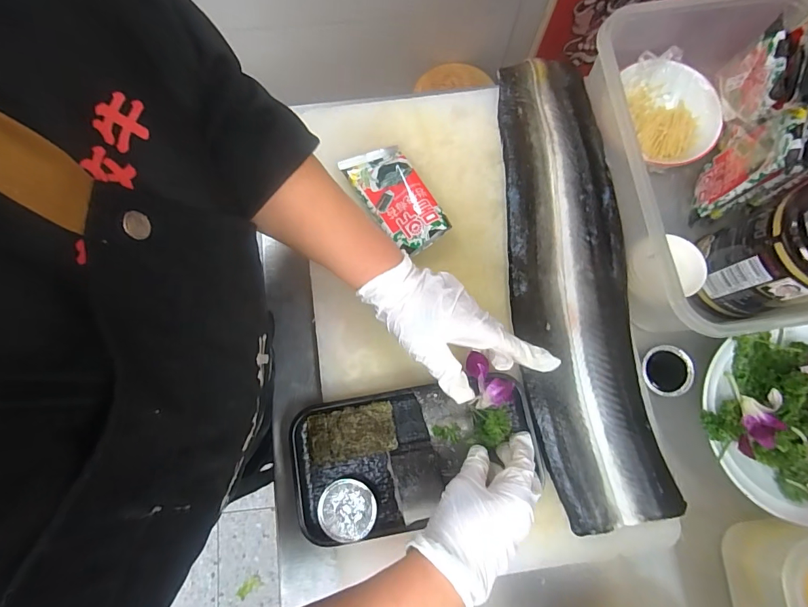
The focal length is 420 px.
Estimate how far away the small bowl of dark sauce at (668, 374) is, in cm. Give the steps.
Endpoints: (641, 371), (695, 371)
True size ≈ 5.9 cm
Size in pixels = 695 - 641 = 54 px
Distance from the camera = focal length · true size / size in pixels = 420 · 5.9 / 54 = 45.9 cm
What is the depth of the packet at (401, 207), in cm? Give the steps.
Endpoints: (366, 153), (432, 243)
True size ≈ 12.8 cm
Size in pixels = √((432 - 366)² + (243 - 153)²) = 112 px
Distance from the camera = focal length · true size / size in pixels = 420 · 12.8 / 112 = 48.0 cm
